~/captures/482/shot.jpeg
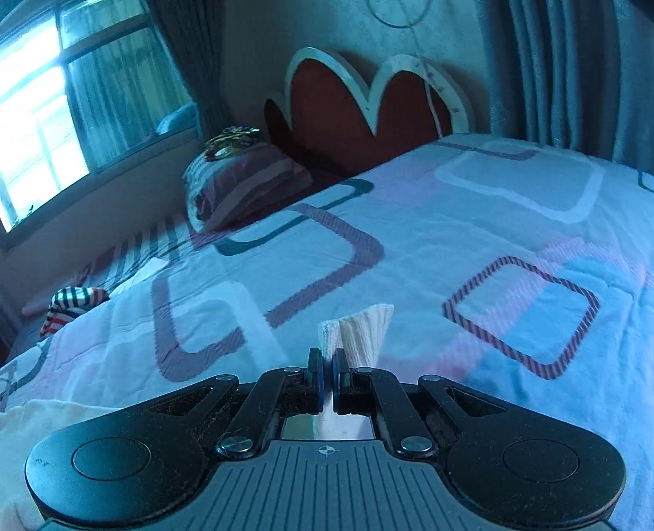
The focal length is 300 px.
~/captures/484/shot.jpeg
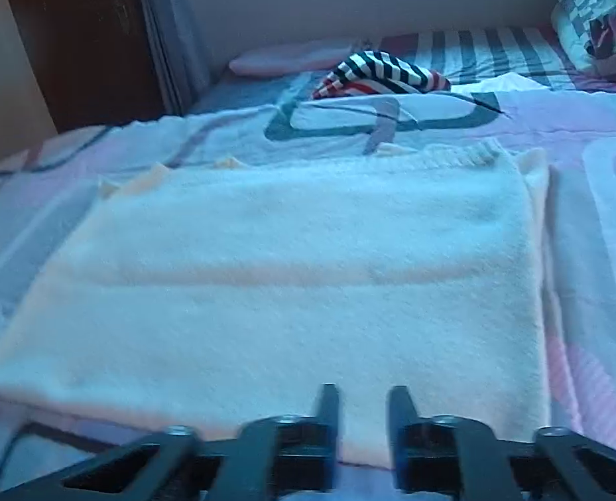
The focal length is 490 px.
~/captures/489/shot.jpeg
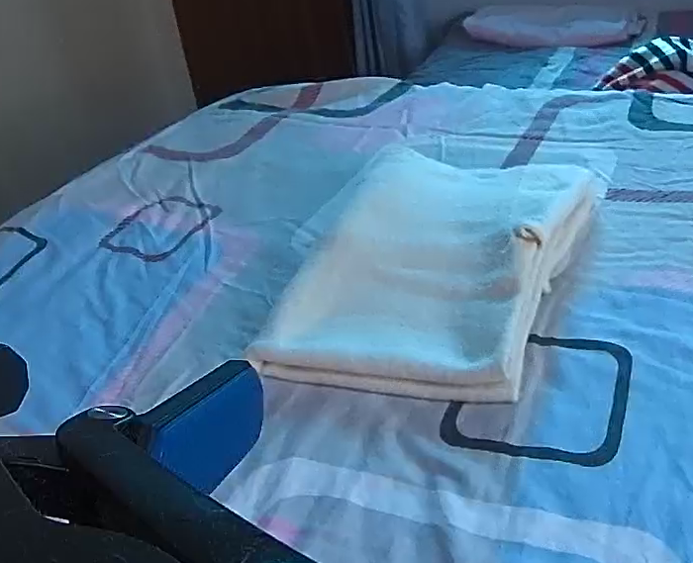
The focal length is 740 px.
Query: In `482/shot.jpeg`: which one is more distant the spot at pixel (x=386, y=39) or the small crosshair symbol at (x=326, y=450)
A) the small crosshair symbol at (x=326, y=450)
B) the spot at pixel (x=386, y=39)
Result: B
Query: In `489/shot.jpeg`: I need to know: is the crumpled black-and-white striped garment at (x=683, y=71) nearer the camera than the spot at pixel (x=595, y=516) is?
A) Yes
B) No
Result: B
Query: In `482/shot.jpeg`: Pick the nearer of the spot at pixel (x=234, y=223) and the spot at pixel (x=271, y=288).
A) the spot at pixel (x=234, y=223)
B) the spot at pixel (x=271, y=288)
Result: B
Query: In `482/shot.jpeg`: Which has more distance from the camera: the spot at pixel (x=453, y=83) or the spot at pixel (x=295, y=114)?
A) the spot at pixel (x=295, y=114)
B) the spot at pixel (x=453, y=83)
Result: A
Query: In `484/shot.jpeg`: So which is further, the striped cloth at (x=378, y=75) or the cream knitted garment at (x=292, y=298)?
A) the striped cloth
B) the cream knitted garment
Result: A
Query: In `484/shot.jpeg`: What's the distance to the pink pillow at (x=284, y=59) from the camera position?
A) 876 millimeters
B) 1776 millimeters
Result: B
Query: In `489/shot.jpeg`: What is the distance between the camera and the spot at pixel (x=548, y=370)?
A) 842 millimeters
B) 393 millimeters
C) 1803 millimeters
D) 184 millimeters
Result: B
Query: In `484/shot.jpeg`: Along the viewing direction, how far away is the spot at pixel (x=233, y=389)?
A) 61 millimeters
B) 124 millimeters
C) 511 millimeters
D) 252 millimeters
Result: D
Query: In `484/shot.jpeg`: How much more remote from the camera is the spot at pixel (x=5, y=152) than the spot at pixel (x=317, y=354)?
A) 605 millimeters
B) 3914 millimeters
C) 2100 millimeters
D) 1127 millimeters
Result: C
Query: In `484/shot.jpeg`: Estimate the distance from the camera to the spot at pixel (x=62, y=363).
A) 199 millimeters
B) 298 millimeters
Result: B
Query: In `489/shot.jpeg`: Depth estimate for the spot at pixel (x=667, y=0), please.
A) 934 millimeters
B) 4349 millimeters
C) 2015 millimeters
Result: C
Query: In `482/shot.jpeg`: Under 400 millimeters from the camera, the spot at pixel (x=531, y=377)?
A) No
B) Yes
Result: B
